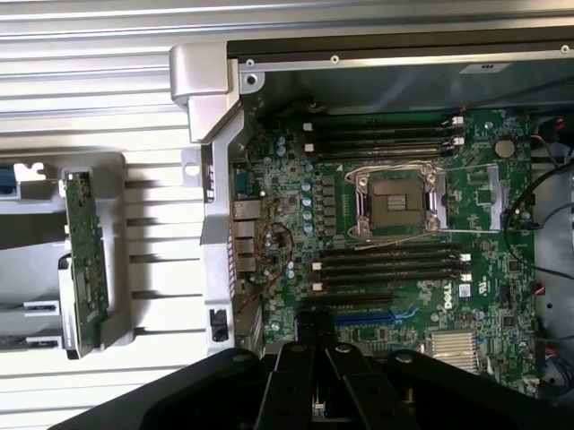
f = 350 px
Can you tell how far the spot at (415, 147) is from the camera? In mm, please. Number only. 356
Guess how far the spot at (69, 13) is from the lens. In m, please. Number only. 0.36
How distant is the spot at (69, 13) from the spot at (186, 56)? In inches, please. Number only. 10
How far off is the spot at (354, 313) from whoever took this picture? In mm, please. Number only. 363
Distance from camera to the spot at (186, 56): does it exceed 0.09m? yes
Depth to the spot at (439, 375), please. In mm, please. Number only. 93
